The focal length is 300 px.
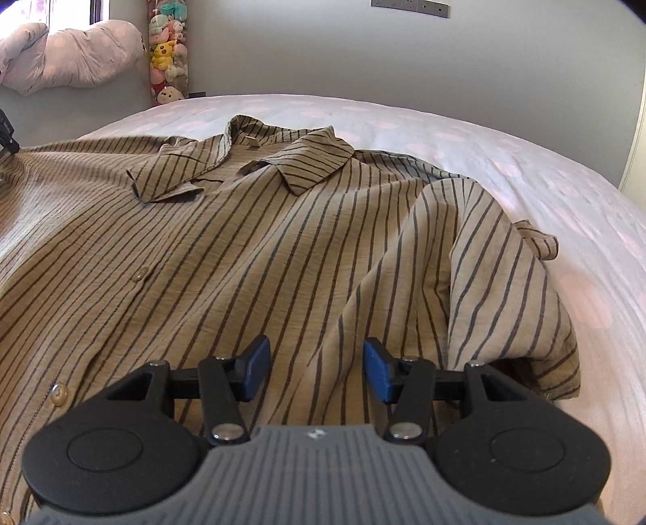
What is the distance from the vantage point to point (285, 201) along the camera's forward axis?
0.257 m

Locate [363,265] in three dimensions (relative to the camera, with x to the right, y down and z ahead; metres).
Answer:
(0.028, -0.003, 0.195)

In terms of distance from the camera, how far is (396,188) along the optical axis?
0.894ft

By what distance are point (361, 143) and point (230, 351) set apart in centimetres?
41.5

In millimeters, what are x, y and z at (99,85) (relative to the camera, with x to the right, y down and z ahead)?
(-1285, -1071, 1127)

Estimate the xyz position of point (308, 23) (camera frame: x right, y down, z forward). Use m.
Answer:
(-0.068, -1.388, 1.268)

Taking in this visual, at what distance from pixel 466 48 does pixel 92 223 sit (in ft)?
5.720

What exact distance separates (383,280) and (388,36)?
1.664 metres

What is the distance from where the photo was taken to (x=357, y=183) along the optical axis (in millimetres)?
299

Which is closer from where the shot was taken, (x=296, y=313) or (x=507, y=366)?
(x=507, y=366)

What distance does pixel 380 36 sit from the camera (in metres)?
1.228

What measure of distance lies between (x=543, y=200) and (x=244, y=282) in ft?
1.427

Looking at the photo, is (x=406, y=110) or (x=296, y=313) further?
(x=406, y=110)

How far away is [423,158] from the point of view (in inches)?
16.66

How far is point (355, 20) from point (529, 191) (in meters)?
1.494

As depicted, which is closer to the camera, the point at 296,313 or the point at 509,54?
the point at 296,313

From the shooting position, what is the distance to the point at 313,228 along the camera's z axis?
21.4 centimetres

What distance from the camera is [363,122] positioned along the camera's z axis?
1.931 ft

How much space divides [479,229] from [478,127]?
78.9cm

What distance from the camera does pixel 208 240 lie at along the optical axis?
203 millimetres

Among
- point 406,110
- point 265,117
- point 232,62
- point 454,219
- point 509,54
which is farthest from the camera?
point 232,62

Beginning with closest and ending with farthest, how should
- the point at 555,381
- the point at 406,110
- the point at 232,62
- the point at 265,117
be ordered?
1. the point at 555,381
2. the point at 265,117
3. the point at 406,110
4. the point at 232,62

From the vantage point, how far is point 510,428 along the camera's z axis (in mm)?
50
